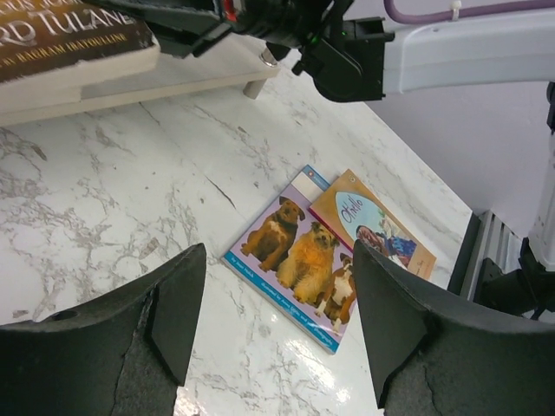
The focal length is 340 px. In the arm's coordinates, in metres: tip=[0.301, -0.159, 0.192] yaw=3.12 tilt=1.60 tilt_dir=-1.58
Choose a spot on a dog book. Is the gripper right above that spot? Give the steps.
Dog book: pixel (288, 255)
Spot straight below the gripper: (177, 367)
Offset right in the image ~ 0.100 m
Offset up in the image ~ 0.135 m
Image right, in the arm's axes = (cos(yaw), sin(yaw)) = (cos(3.12), sin(3.12)) = (-1.000, 0.022)
Image up, in the arm's axes = (-sin(yaw), cos(yaw)) = (-0.022, -1.000)
Move = offset right * image right + offset up * image up = 0.100 * (-1.000, 0.022) + 0.135 * (-0.022, -1.000) = (-0.103, -0.133) m
Goal = tip + move = (0.301, -0.159) + (-0.103, -0.133) = (0.198, -0.292) m
Distance to move = sqrt((-0.103)**2 + (-0.133)**2) = 0.168 m
Lined up (within 0.02 m)? 0.168 >= 0.02, so no
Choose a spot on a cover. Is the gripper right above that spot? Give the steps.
Cover: pixel (47, 35)
Spot straight below the gripper: (177, 367)
Offset right in the image ~ -0.124 m
Offset up in the image ~ 0.082 m
Image right, in the arm's axes = (cos(yaw), sin(yaw)) = (cos(3.12), sin(3.12)) = (-1.000, 0.022)
Image up, in the arm's axes = (-sin(yaw), cos(yaw)) = (-0.022, -1.000)
Move = offset right * image right + offset up * image up = -0.124 * (-1.000, 0.022) + 0.082 * (-0.022, -1.000) = (0.122, -0.085) m
Goal = tip + move = (0.301, -0.159) + (0.122, -0.085) = (0.423, -0.244) m
Distance to move = sqrt(0.122**2 + (-0.085)**2) = 0.149 m
Lined up (within 0.02 m)? 0.149 >= 0.02, so no
